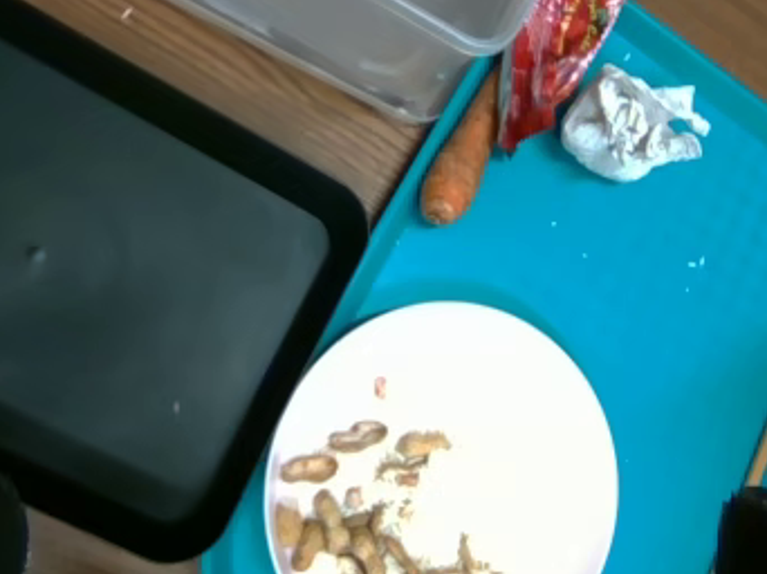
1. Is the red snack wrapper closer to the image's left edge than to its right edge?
no
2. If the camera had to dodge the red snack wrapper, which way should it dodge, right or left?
left
